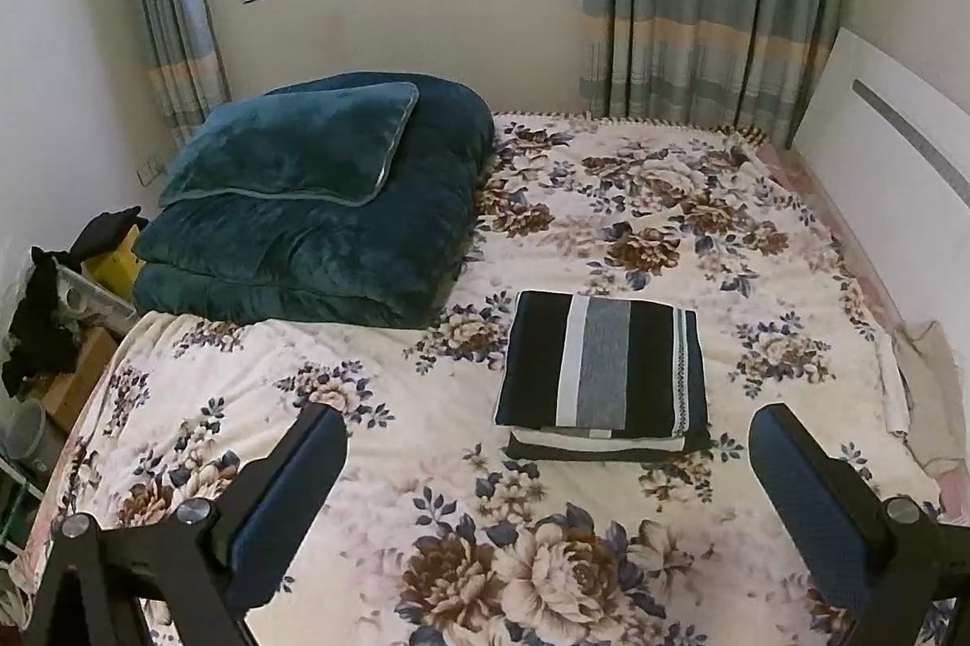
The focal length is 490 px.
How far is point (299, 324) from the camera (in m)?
0.861
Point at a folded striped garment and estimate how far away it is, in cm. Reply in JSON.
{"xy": [602, 368], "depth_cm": 64.4}
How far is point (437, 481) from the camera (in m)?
0.643
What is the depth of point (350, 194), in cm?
90.7
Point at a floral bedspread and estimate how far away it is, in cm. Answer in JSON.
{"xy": [622, 560], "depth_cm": 55.6}
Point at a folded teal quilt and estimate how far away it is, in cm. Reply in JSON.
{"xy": [319, 208], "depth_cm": 89.6}
